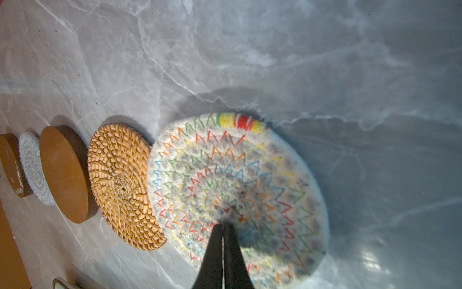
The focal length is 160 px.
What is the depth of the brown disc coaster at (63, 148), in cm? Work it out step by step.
Actual size ≈ 10.8 cm
Edges: (58, 125), (75, 222)
Size in pixels = √((75 - 58)² + (222 - 125)²) = 98 px
Distance = focal length × actual size / size in pixels = 160 × 10.8 / 98 = 17.6 cm
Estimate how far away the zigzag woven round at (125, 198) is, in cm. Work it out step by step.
Actual size ≈ 10.7 cm
Edges: (112, 123), (134, 246)
Size in pixels = √((134 - 112)² + (246 - 123)²) = 125 px
Distance = focal length × actual size / size in pixels = 160 × 10.7 / 125 = 13.7 cm
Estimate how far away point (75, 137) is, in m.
0.168
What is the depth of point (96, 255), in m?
0.212
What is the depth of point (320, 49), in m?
0.066
